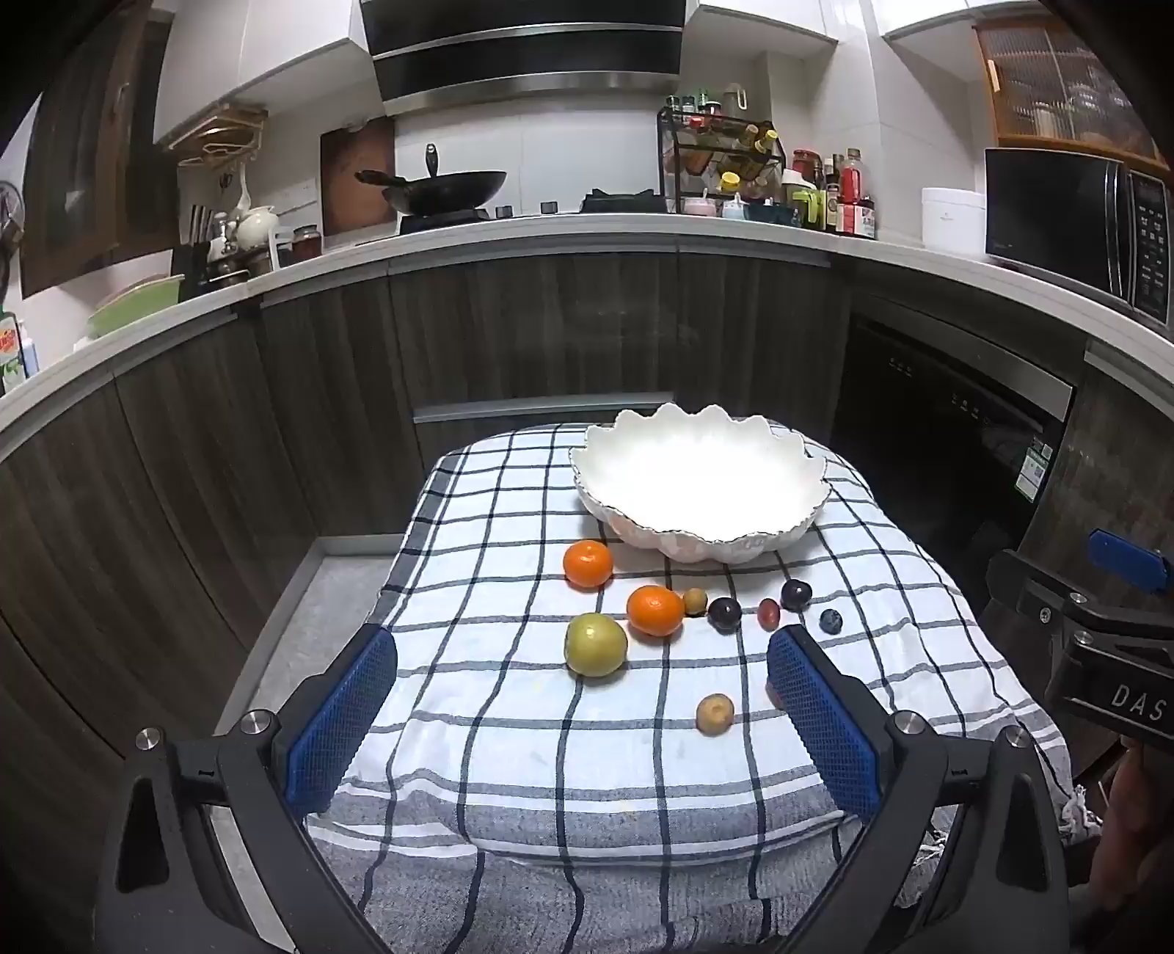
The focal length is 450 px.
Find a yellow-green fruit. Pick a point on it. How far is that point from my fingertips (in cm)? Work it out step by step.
Where the fingertips would meet: pixel (580, 616), depth: about 13.1 cm
Yellow-green fruit: pixel (593, 647), depth: about 29.9 cm
Forward = object depth - fingertip depth = 29.9 - 13.1 = 16.8 cm
Right of the fingertips: about 0.8 cm
Down from the fingertips: about 6.7 cm
Total distance = sqrt(forward^2 + right^2 + down^2) = sqrt(16.8^2 + 0.8^2 + 6.7^2) = 18.1 cm
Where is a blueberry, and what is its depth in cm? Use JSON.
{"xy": [797, 594], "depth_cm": 35.4}
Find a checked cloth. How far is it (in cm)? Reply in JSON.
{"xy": [515, 806], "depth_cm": 23.0}
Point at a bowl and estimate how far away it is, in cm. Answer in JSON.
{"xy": [706, 485], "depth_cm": 53.3}
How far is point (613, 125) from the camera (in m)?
1.023
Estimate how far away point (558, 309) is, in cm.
84.9
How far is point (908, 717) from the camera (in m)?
0.062
